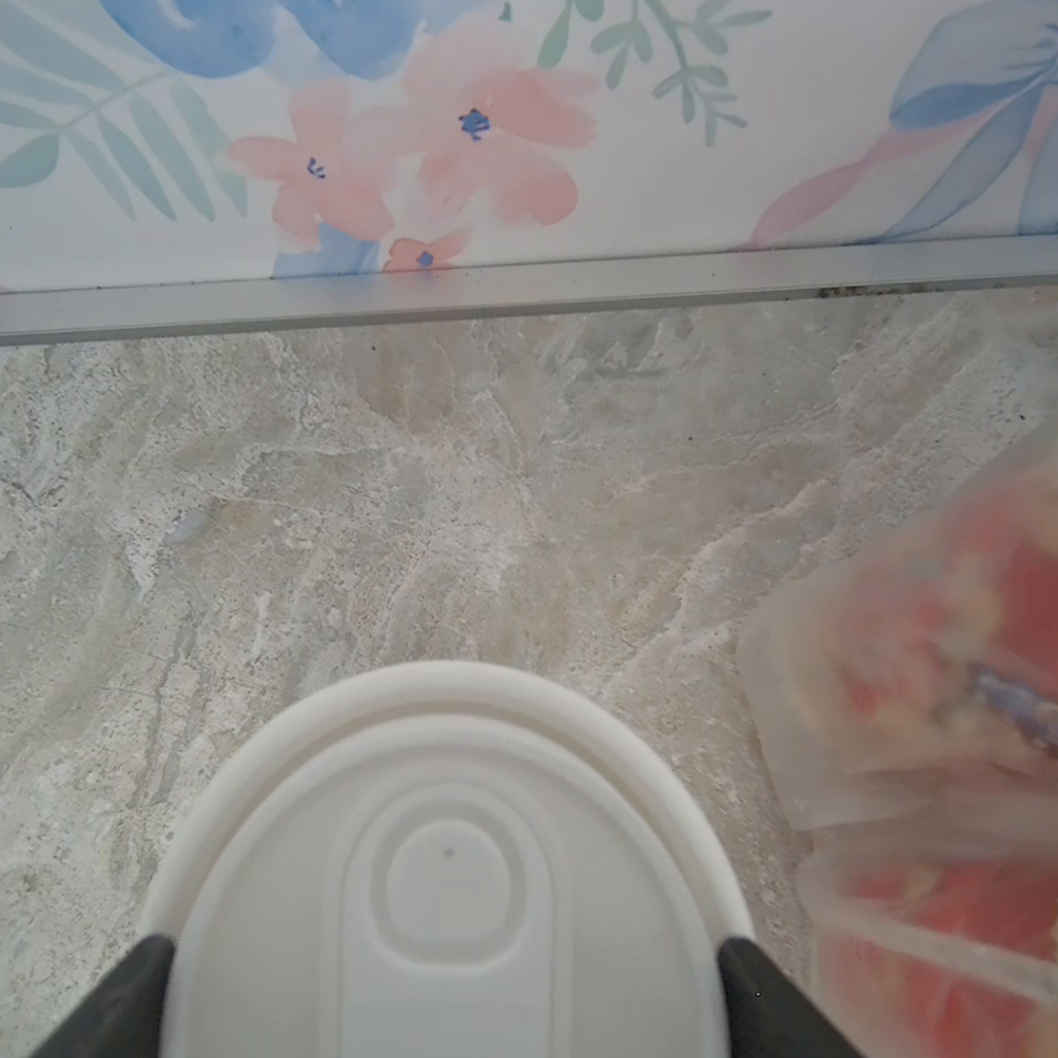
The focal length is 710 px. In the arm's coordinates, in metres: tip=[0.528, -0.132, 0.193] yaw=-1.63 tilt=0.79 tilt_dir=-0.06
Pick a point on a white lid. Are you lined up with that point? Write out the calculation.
White lid: at (446, 850)
Going straight down, the gripper lands at: (459, 964)
Error right in the picture ≈ -0.001 m
Error up in the picture ≈ 0.014 m
Picture right, in the arm's axes = (cos(yaw), sin(yaw)) = (cos(-1.63), sin(-1.63)) = (-0.059, -0.998)
Picture up, in the arm's axes = (-sin(yaw), cos(yaw)) = (0.998, -0.059)
Move = error right × picture right + error up × picture up = -0.001 × (-0.059, -0.998) + 0.014 × (0.998, -0.059) = (0.014, 0.000) m
New position = tip + move = (0.528, -0.132) + (0.014, 0.000) = (0.542, -0.132) m
Distance to move = √(0.014² + 0.000²) = 0.014 m
Lined up (within 0.02 m)? 0.014 < 0.02, so yes
